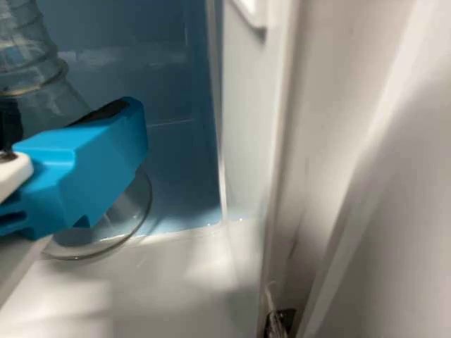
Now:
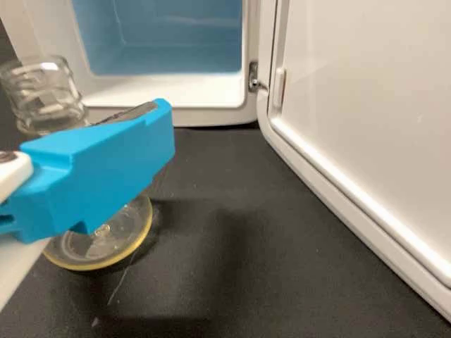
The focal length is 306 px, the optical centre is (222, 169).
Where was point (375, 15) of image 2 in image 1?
out of view
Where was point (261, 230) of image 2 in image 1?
out of view
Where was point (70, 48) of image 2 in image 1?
out of view
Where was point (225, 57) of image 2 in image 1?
[181, 165]
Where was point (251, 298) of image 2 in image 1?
out of view
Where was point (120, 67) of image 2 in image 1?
out of view
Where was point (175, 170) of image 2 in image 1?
out of view
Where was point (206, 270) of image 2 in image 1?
out of view
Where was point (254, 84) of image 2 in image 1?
out of view
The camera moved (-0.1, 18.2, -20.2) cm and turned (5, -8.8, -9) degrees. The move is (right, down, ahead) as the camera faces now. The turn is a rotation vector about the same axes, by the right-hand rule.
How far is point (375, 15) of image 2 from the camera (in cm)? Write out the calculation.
In image 1: out of view, so can't triangulate
Depth by eye ≈ 17.3 cm
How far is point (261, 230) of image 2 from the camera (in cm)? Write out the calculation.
In image 1: out of view, so can't triangulate
Depth by eye ≈ 24.9 cm
